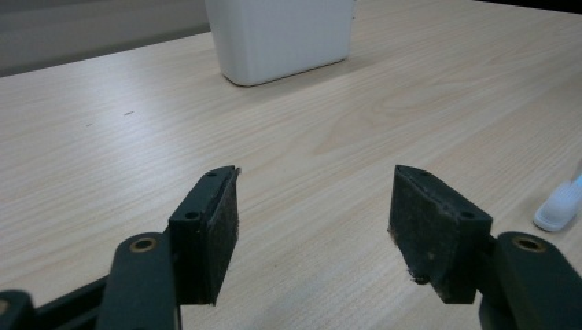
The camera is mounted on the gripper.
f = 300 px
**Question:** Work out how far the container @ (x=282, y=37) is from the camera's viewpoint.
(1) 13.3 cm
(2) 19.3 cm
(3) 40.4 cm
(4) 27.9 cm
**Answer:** (4) 27.9 cm

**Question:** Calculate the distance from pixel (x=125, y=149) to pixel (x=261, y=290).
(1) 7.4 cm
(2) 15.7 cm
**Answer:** (2) 15.7 cm

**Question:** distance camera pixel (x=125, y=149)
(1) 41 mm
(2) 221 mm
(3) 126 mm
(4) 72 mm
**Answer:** (2) 221 mm

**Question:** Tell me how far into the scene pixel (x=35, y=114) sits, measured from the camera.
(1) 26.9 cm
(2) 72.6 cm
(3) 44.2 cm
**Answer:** (1) 26.9 cm

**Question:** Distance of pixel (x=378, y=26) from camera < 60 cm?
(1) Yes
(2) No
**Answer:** (1) Yes

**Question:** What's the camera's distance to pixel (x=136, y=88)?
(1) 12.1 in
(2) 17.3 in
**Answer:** (1) 12.1 in

